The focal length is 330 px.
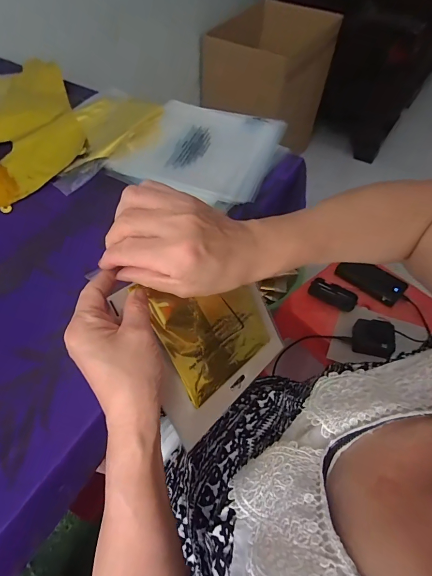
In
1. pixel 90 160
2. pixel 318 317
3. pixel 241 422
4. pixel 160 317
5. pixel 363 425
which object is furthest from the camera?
pixel 318 317

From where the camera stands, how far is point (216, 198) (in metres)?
0.509

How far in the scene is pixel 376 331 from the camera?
78.2 centimetres

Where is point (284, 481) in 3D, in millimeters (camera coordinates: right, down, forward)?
(51, 146, 239)

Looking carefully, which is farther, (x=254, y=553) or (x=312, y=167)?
(x=312, y=167)

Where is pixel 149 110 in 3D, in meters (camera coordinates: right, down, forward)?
(-0.121, -0.305, 0.622)

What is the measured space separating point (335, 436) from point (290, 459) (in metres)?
0.040

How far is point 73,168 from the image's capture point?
0.555m

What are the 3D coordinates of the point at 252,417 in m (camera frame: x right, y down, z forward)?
(0.044, 0.162, 0.400)

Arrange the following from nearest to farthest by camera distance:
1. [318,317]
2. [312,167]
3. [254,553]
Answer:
[254,553], [318,317], [312,167]

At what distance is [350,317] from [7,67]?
3.328 feet

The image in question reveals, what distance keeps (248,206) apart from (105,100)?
35.2 cm

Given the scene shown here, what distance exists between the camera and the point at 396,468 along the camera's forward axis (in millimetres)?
209

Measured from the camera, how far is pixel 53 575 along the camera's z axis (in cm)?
81.6

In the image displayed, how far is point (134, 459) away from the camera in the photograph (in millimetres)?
220

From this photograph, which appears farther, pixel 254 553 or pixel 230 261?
pixel 230 261

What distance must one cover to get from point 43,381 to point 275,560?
0.304 m

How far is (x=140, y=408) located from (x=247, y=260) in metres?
0.145

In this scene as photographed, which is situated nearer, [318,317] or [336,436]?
[336,436]

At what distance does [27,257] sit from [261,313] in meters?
0.370

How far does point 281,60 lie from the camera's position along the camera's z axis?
1.635 metres

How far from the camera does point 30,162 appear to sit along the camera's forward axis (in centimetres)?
56.9

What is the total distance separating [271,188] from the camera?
55.9 centimetres
